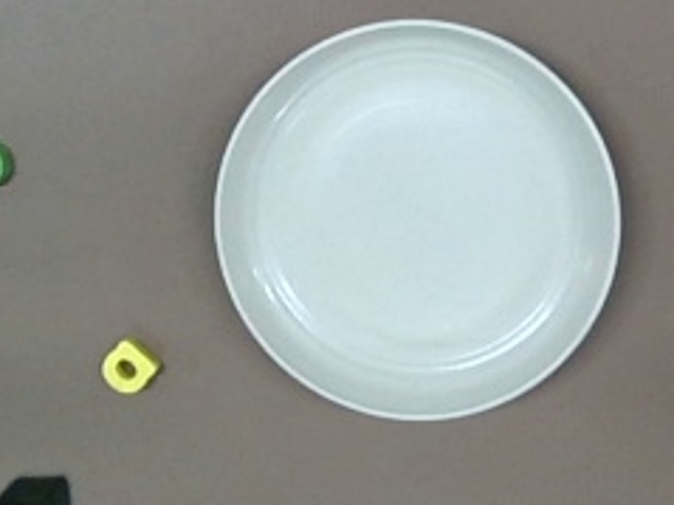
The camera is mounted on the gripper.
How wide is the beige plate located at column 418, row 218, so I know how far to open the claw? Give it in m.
0.199 meters wide.
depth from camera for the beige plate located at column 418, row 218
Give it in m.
The depth is 0.551 meters.
